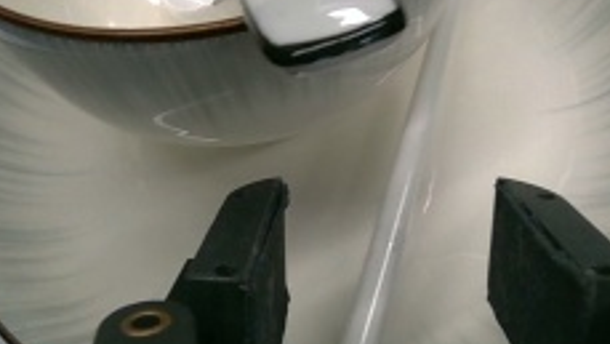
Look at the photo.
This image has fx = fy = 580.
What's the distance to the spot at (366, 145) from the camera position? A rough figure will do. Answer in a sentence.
The depth is 155mm.

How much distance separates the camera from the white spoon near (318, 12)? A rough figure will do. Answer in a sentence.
It's about 69mm away.

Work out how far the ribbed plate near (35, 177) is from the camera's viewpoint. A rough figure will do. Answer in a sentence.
Its depth is about 154mm.

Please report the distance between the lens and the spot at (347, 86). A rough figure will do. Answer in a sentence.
It's roughly 114mm from the lens.

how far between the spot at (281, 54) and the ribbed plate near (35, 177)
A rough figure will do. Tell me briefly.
Somewhere around 113mm.

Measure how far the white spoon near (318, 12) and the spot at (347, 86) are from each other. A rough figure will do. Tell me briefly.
Close to 45mm.

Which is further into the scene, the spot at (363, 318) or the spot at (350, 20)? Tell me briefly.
The spot at (363, 318).

